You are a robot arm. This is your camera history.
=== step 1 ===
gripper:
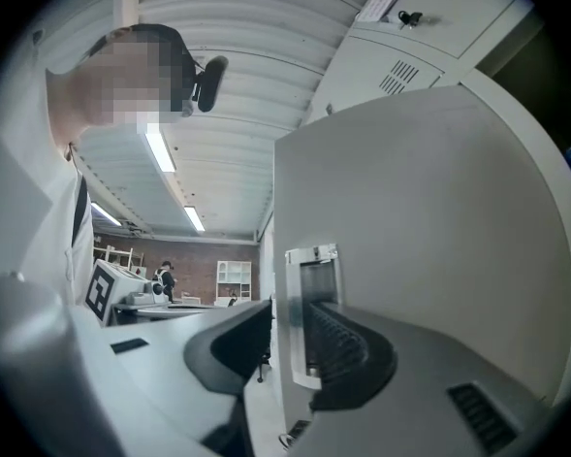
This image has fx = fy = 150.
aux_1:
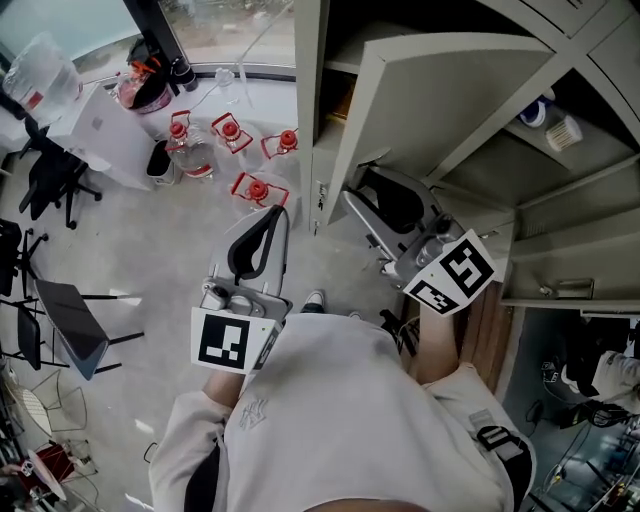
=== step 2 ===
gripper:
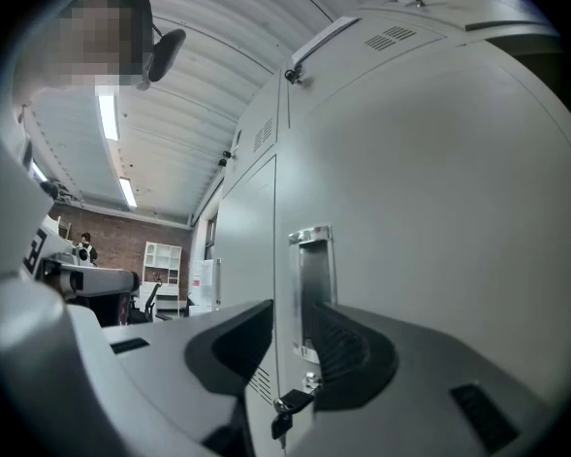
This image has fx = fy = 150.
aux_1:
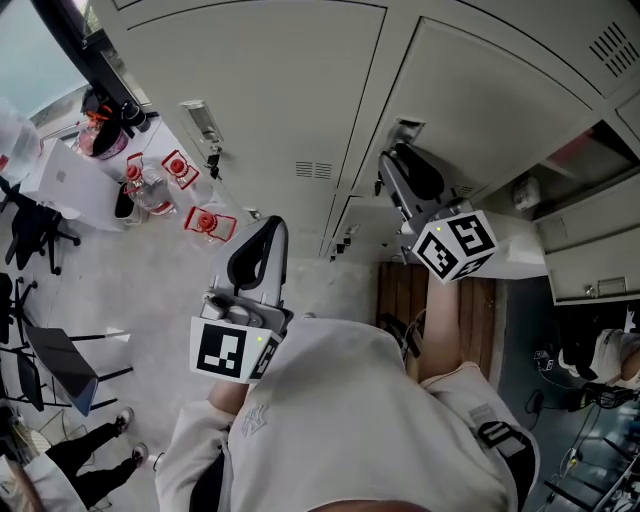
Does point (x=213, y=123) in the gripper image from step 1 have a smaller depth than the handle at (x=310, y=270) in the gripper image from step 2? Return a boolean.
False
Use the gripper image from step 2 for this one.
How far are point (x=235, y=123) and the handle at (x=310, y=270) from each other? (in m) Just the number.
2.04
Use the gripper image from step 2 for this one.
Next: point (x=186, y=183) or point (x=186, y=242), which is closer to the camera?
point (x=186, y=183)
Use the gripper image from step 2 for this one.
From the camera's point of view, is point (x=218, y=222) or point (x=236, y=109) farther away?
point (x=236, y=109)
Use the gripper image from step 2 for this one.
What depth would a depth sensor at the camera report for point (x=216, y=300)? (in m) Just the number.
0.32
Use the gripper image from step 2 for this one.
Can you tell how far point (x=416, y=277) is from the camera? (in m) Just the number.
0.07
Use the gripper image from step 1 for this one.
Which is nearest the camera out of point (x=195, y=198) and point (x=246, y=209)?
point (x=195, y=198)
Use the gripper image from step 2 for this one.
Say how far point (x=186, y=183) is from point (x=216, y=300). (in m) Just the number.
3.04
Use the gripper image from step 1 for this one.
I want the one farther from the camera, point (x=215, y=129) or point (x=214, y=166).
point (x=214, y=166)
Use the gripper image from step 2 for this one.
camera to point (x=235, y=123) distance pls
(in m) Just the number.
1.54
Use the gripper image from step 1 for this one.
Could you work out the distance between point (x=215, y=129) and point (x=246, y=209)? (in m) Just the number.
1.92
